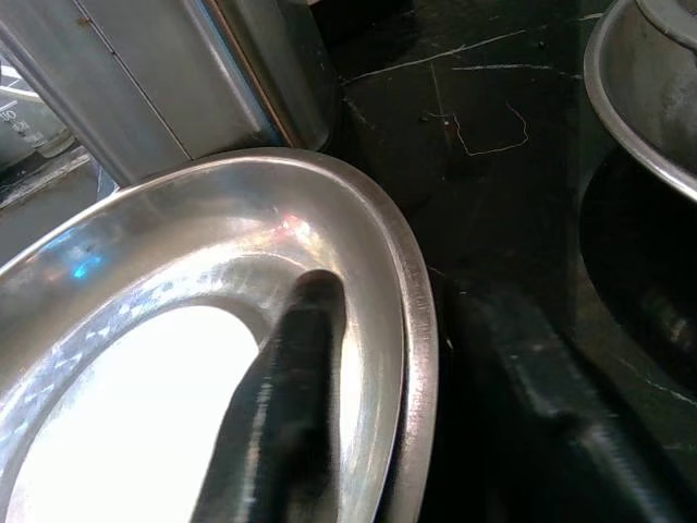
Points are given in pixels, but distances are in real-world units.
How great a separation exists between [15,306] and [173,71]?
11.9 centimetres

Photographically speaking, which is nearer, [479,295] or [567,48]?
[479,295]

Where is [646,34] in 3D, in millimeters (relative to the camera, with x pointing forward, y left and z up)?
(122, -83, 61)

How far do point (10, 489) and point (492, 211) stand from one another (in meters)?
0.185

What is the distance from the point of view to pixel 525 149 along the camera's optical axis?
0.164 metres

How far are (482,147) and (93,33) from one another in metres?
0.152

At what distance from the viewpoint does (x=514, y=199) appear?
14.9cm

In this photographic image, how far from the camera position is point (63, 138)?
39.0cm

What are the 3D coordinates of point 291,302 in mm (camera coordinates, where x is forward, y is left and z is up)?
(96, 13, -11)

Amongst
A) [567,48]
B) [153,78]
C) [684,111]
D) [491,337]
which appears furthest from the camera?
[567,48]

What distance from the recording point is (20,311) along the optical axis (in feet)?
0.601

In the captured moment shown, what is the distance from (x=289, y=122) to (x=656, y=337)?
15.0 cm

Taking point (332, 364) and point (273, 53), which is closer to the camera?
point (332, 364)

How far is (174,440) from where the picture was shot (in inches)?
5.05

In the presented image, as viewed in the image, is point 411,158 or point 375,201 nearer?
point 375,201

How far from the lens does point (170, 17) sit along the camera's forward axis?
0.157m

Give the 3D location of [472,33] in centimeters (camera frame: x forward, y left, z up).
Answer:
(25.3, -7.1, 12.7)

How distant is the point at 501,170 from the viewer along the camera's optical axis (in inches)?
6.35

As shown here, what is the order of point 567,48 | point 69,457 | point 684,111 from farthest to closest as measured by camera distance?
point 567,48, point 69,457, point 684,111

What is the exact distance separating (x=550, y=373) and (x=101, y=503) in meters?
0.128

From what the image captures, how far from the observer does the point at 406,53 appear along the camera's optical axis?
0.265 meters

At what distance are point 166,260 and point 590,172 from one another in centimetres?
17.3

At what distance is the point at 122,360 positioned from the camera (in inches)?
6.57
